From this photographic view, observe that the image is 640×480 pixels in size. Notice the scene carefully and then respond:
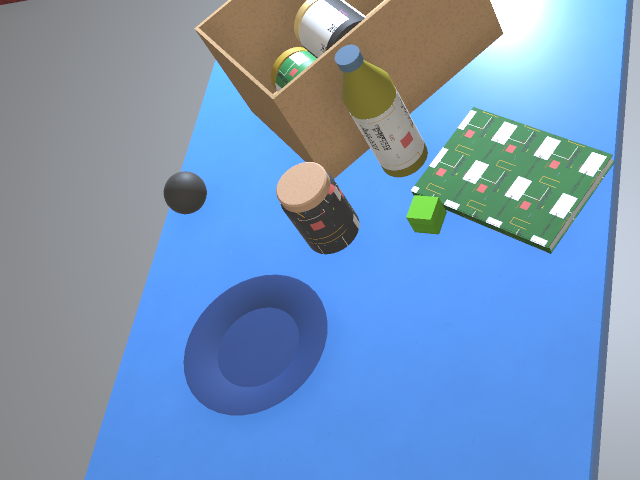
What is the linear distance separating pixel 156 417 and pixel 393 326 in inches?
12.05

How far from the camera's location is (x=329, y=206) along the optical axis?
1.34 m

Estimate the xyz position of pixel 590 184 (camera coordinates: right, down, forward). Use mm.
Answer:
(303, -62, 1296)

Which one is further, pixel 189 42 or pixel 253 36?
pixel 189 42

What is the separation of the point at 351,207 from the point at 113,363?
4.193 feet

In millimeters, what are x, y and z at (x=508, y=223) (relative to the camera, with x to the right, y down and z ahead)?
(214, -19, 1311)

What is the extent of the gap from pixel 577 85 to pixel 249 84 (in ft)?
1.31

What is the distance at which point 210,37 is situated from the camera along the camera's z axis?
58.75 inches

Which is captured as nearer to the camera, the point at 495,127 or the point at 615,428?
the point at 495,127

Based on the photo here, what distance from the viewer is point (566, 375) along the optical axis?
3.914 feet

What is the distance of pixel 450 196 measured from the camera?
53.74 inches

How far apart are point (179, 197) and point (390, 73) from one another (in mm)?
316

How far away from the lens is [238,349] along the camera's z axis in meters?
1.38

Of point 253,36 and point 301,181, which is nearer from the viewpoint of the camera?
point 301,181

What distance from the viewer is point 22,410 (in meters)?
2.56

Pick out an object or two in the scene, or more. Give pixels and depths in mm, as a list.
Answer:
- plate (255,345): 1370 mm
- ball (185,192): 1497 mm

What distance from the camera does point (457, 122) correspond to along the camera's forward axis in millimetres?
1443

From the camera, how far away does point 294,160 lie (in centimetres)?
151.9
